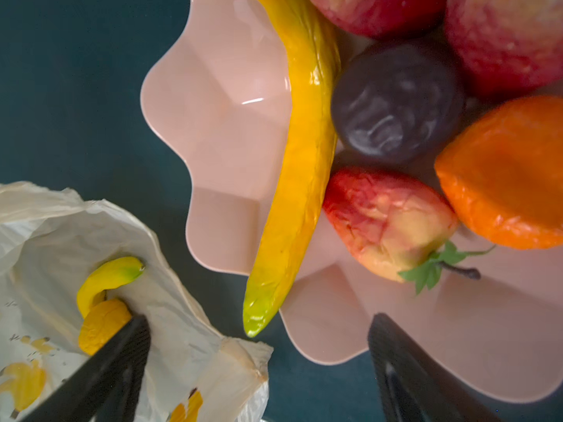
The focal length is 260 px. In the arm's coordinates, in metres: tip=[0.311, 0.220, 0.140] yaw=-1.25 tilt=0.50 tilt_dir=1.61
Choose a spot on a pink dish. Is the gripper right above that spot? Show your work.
Pink dish: pixel (501, 327)
Spot straight below the gripper: (307, 237)
Offset right in the image ≈ 0.097 m
Offset up in the image ≈ -0.023 m
Image right, in the arm's axes = (cos(yaw), sin(yaw)) = (cos(-1.25), sin(-1.25)) = (0.315, -0.949)
Image up, in the arm's axes = (-sin(yaw), cos(yaw)) = (0.949, 0.315)
Move = offset right · image right + offset up · image up = 0.097 · (0.315, -0.949) + (-0.023) · (0.949, 0.315) = (0.009, -0.099) m
Target = tip + move = (0.311, 0.220) + (0.009, -0.099) = (0.320, 0.121) m
Distance to move = √(0.009² + (-0.099)²) = 0.099 m
Lined up (within 0.02 m)? 0.099 ≥ 0.02, so no
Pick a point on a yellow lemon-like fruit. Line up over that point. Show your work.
Yellow lemon-like fruit: pixel (110, 316)
Spot straight below the gripper: (307, 237)
Offset right in the image ≈ -0.230 m
Offset up in the image ≈ -0.163 m
Image right, in the arm's axes = (cos(yaw), sin(yaw)) = (cos(-1.25), sin(-1.25)) = (0.315, -0.949)
Image up, in the arm's axes = (-sin(yaw), cos(yaw)) = (0.949, 0.315)
Move = offset right · image right + offset up · image up = -0.230 · (0.315, -0.949) + (-0.163) · (0.949, 0.315) = (-0.227, 0.167) m
Target = tip + move = (0.311, 0.220) + (-0.227, 0.167) = (0.084, 0.387) m
Distance to move = √((-0.227)² + 0.167²) = 0.282 m
Lined up to begin with (within 0.02 m)? 0.282 ≥ 0.02, so no
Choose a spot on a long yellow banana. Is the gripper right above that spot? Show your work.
Long yellow banana: pixel (304, 30)
Spot straight below the gripper: (307, 237)
Offset right in the image ≈ -0.010 m
Offset up in the image ≈ 0.104 m
Image right, in the arm's axes = (cos(yaw), sin(yaw)) = (cos(-1.25), sin(-1.25)) = (0.315, -0.949)
Image up, in the arm's axes = (-sin(yaw), cos(yaw)) = (0.949, 0.315)
Move = offset right · image right + offset up · image up = -0.010 · (0.315, -0.949) + 0.104 · (0.949, 0.315) = (0.096, 0.042) m
Target = tip + move = (0.311, 0.220) + (0.096, 0.042) = (0.407, 0.262) m
Distance to move = √(0.096² + 0.042²) = 0.105 m
Lined up (within 0.02 m)? 0.105 ≥ 0.02, so no
